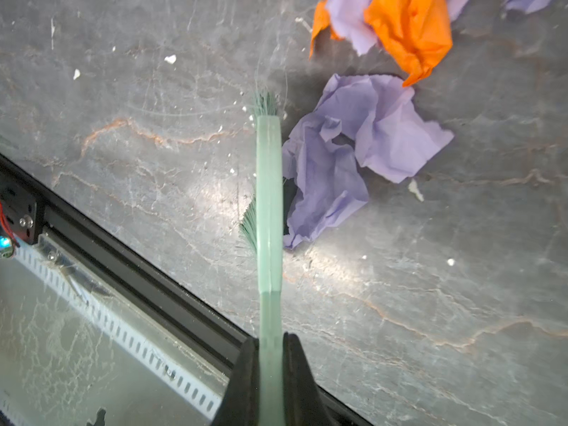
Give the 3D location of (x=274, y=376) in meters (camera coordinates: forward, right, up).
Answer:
(0.074, -0.003, -0.047)

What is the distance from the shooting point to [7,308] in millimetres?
353

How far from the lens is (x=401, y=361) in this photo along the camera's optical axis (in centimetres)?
20.4

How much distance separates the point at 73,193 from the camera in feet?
0.869

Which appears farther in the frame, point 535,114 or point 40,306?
point 40,306

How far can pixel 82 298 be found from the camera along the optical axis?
0.295 meters

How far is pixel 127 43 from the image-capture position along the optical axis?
0.207 m

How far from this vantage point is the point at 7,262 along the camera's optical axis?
1.070 ft

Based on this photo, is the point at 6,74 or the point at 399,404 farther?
the point at 6,74

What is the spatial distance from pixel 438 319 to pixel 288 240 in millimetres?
126

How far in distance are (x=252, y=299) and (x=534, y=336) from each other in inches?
8.24

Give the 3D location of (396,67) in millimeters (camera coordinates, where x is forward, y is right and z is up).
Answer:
(162, 74, 90)

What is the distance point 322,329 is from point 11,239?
405 mm

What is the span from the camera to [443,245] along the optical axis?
178mm

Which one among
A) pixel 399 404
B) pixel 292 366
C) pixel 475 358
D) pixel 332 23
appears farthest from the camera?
pixel 399 404

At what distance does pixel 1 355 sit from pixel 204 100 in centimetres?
57.5

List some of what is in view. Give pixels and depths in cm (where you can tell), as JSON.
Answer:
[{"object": "purple scrap", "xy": [353, 147], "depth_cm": 17.4}, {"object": "green brush", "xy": [269, 206]}]

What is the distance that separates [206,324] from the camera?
0.825 feet
